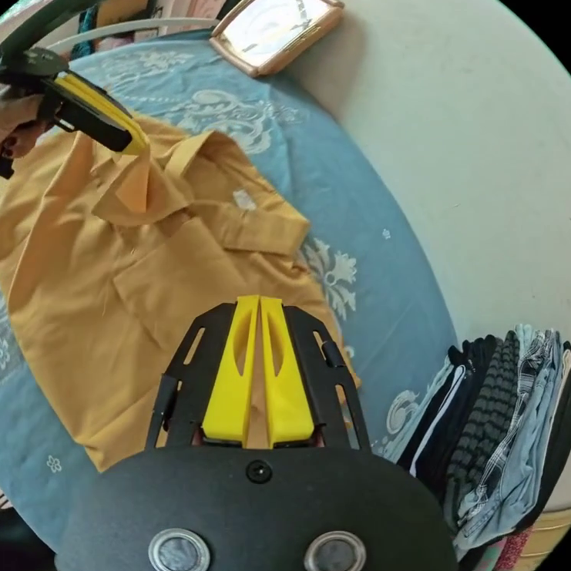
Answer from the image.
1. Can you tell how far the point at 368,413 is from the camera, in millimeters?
326
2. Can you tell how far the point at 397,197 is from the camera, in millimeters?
543
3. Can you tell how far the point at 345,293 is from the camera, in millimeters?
366
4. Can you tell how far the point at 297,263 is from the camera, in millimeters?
319
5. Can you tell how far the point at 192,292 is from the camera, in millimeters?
242
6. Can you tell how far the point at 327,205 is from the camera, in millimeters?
406
